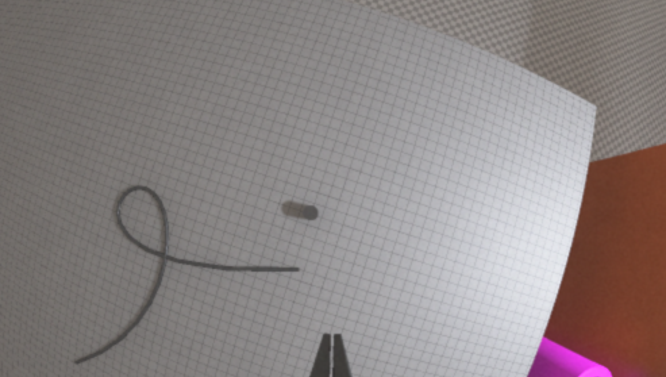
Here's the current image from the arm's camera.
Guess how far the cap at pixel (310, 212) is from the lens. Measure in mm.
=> Somewhere near 413 millimeters.
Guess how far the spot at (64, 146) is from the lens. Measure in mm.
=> Somewhere near 436 millimeters.
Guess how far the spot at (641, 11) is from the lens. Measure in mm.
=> Somewhere near 1287 millimeters.
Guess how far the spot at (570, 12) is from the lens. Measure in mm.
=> Somewhere near 1265 millimeters.
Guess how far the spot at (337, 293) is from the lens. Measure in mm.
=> Somewhere near 424 millimeters.
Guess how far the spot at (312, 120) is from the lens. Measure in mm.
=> Somewhere near 443 millimeters.
